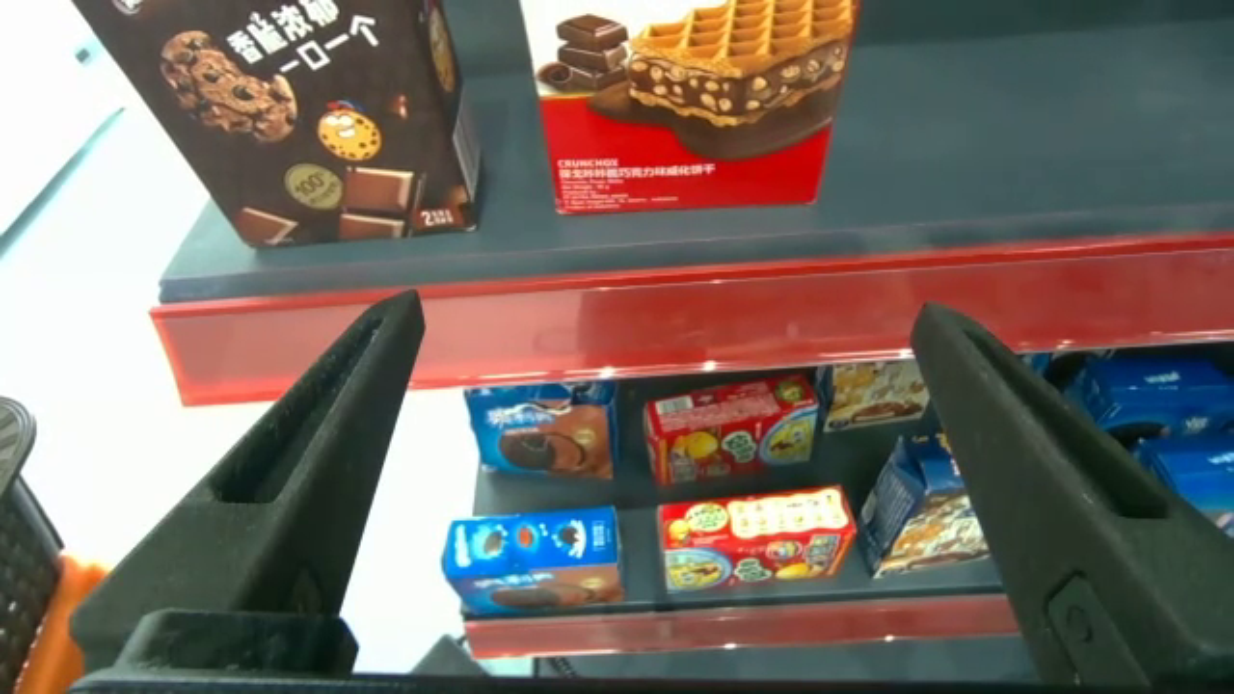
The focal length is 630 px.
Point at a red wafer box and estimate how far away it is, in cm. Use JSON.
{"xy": [739, 540], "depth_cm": 43.5}
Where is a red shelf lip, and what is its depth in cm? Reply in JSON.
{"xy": [966, 615], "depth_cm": 49.0}
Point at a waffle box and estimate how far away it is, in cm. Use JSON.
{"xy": [301, 89], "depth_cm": 16.5}
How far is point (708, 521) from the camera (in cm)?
44.4
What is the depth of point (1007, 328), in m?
0.211
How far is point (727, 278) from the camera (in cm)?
19.6
